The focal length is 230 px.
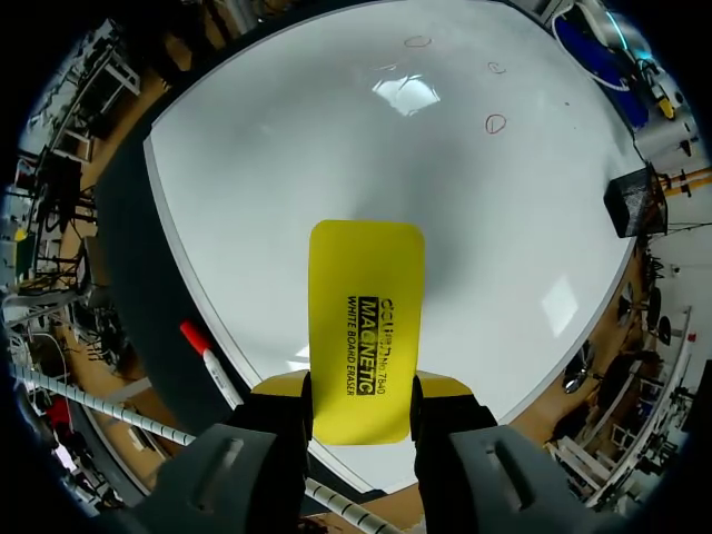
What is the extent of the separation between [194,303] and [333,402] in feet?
0.604

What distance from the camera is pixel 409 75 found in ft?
0.609

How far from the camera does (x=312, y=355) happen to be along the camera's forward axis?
8.6 centimetres

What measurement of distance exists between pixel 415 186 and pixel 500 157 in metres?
0.102

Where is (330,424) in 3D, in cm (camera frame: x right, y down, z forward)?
(-1.3, 6.6, 8.6)

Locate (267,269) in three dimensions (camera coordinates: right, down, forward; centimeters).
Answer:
(-7.8, -0.2, 18.4)

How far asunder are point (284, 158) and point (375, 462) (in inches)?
12.14

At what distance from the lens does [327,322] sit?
0.087m

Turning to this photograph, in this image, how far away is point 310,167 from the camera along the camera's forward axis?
185 millimetres

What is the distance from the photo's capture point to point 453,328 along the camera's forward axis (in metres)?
0.183

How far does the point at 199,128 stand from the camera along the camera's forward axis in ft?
0.615

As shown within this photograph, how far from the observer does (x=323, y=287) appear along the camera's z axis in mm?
87

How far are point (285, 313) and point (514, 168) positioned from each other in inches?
10.14

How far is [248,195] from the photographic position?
0.186 m

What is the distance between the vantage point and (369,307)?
89mm

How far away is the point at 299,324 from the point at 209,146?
0.212 meters

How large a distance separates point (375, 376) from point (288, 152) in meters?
0.193

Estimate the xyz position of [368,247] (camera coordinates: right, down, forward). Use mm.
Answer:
(3, -10, 91)
